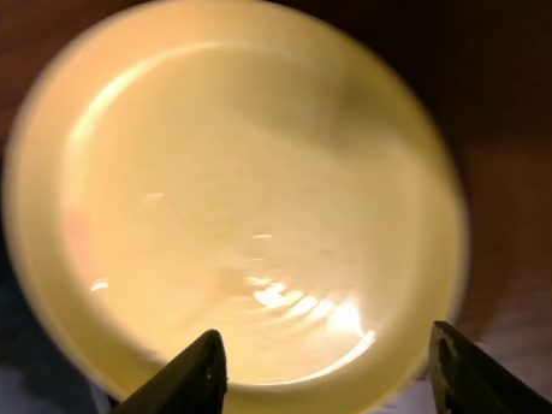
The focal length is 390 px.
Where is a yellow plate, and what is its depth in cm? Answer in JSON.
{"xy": [232, 203], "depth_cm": 16.8}
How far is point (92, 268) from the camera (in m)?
0.184
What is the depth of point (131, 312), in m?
0.190
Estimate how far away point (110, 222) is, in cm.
17.8
